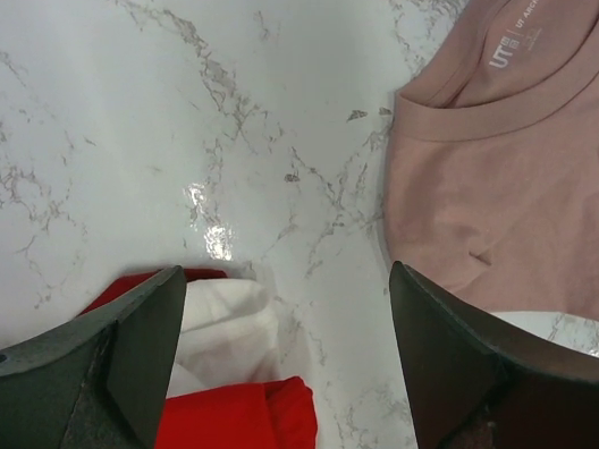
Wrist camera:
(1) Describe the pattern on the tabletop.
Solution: Grey marble-like veining on white
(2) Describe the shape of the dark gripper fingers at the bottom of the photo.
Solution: They are broad and wedge-like, with rounded tips.
(3) Looking at this photo, what's the depth of the red tee at pixel (227, 446) (m)? Roughly is fine.
Solution: 0.24
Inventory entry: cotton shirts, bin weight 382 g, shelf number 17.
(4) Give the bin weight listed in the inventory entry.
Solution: 382 g
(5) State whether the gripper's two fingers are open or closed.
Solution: The two fingers are open, with a wide gap between them.
(6) How far from the camera would you say the point at (585, 150) is (m)? Roughly is fine.
Solution: 0.30
